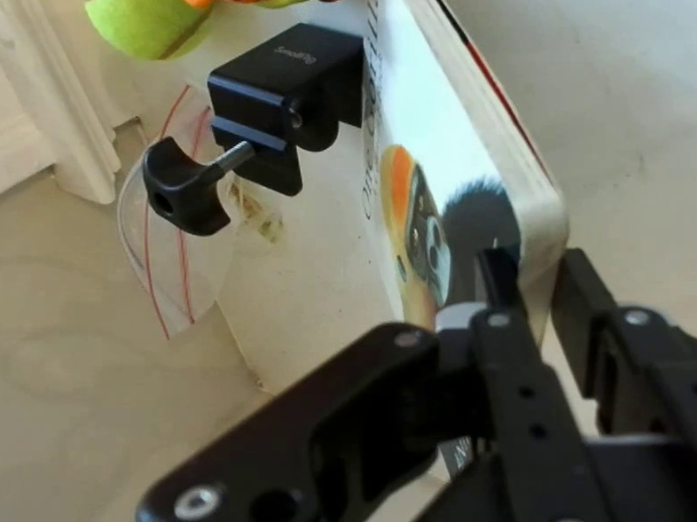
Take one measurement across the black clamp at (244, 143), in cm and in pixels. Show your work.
True span ≈ 12.4 cm
Opposite edges: (172, 223), (346, 33)
Span in the image = √((346 − 172)² + (223 − 33)²) = 258 px
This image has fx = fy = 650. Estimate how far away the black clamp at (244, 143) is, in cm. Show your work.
Distance from the camera = focal length × true span ÷ span in the image = 650 × 12.4 ÷ 258 = 31.2 cm
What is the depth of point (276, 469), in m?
0.088
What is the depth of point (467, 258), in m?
0.182
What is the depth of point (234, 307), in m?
0.618
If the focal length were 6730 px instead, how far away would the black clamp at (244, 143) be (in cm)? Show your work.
Distance from the camera = focal length × true span ÷ span in the image = 6730 × 12.4 ÷ 258 = 323.5 cm
